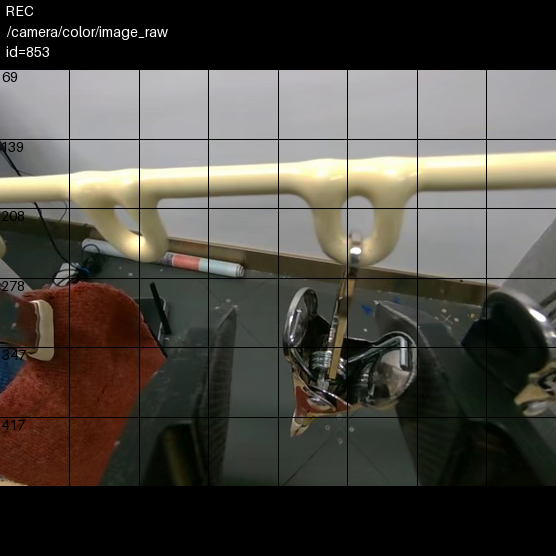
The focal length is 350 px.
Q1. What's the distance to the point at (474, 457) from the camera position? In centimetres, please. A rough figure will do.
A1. I'd say 6 centimetres.

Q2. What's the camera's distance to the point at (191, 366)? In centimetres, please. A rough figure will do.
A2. The camera is 7 centimetres from the point at (191, 366).

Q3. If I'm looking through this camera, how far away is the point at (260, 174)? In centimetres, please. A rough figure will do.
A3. It's roughly 8 centimetres from the lens.

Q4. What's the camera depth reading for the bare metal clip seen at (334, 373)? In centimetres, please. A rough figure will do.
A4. It's about 9 centimetres away.

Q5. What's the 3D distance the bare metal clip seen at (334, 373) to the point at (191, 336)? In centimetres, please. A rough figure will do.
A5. roughly 4 centimetres

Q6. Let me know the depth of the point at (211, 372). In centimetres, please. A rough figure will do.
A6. 7 centimetres from the camera.

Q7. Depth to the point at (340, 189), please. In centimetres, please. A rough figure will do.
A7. 7 centimetres or so.

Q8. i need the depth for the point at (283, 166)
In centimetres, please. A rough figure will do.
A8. Looks like 8 centimetres.

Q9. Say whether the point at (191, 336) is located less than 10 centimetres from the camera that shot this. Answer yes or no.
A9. yes

